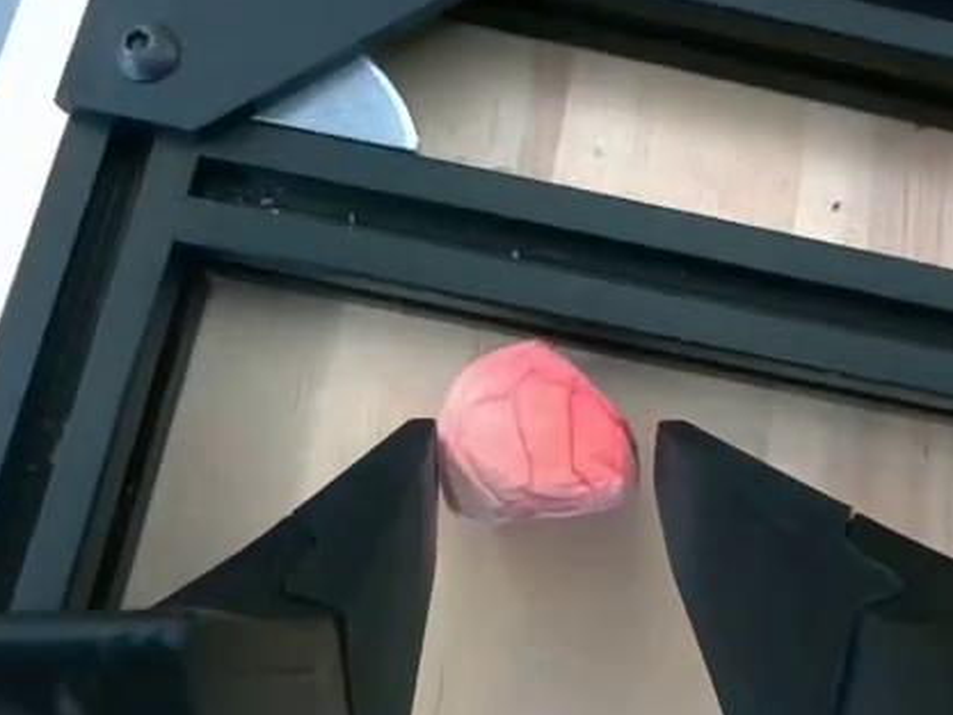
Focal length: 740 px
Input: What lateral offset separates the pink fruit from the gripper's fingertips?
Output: 0.5 cm to the left.
